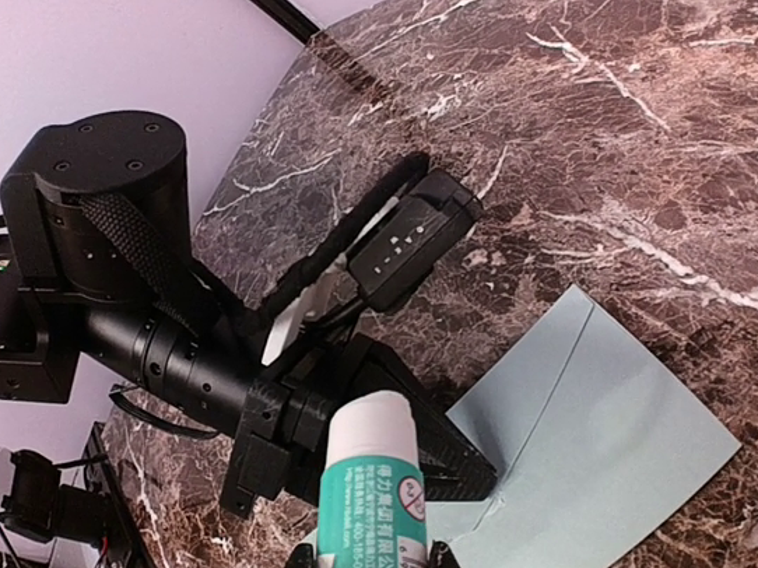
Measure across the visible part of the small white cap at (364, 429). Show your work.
Actual size: about 1.9 cm
Edge pixels: (330, 429), (414, 429)
Apparent size = 414 - 330 = 84 px
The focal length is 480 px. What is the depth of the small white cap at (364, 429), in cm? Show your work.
Depth = focal length * actual size / apparent size = 480 * 1.9 / 84 = 10.9 cm
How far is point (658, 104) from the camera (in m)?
0.216
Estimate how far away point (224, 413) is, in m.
0.186
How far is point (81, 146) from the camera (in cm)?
14.4
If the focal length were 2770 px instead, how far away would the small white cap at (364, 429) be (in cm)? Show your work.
Depth = focal length * actual size / apparent size = 2770 * 1.9 / 84 = 62.7 cm
